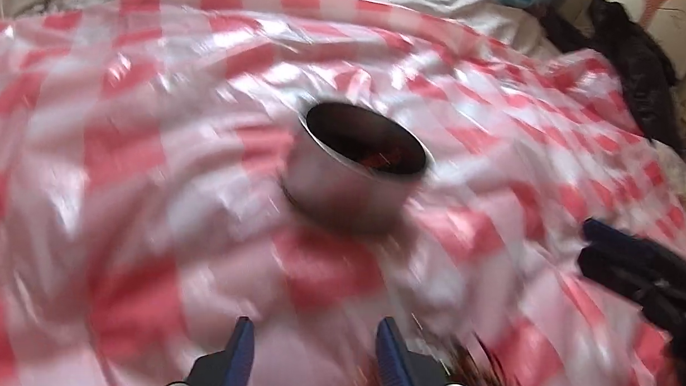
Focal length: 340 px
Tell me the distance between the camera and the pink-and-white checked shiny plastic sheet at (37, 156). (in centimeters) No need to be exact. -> 16
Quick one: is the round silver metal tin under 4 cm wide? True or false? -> false
